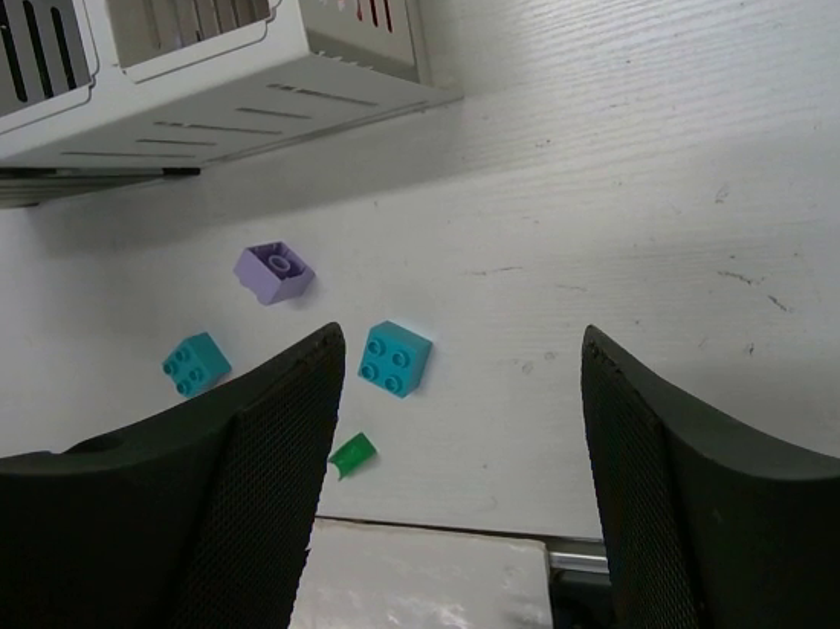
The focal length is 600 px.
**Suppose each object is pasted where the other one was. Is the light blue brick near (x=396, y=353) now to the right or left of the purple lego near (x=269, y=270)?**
left

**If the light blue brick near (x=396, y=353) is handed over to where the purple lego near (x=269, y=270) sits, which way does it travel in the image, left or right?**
left

